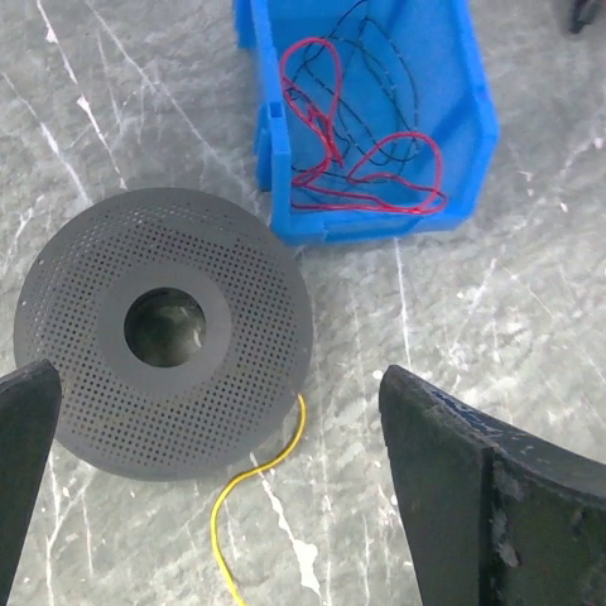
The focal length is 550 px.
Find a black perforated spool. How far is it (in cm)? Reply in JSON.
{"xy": [162, 422], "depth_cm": 35.3}
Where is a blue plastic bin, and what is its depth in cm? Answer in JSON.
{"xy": [426, 41], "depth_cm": 41.7}
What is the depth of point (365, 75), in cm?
48.4
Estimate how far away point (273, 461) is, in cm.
41.3
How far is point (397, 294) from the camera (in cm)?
44.8
